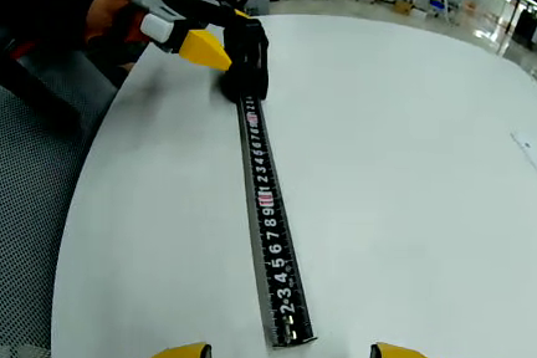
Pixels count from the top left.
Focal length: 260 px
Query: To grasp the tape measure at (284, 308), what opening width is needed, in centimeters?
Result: Approximately 2.5 cm.
